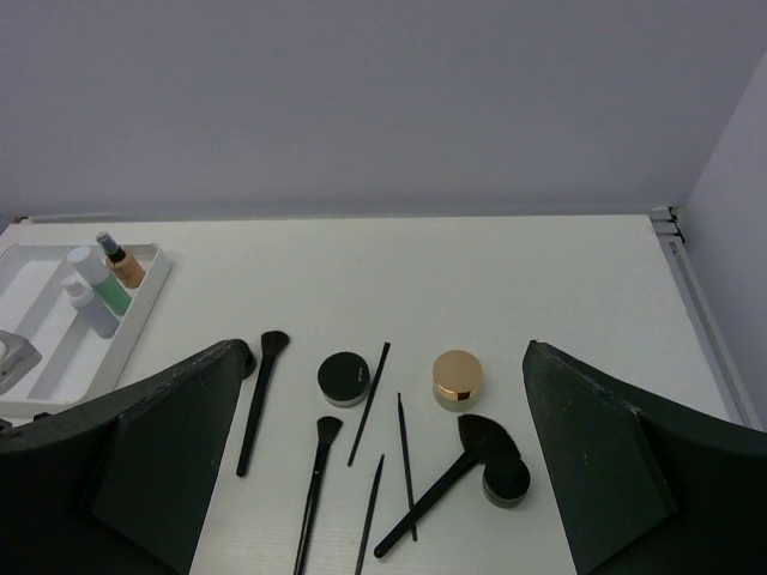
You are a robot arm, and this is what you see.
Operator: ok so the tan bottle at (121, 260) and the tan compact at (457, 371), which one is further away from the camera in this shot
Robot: The tan bottle
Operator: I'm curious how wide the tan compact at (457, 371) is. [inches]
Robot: ~2.1 in
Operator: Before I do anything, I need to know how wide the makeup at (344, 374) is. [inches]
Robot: ~2.4 in
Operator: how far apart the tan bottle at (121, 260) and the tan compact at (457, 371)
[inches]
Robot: ~19.5 in
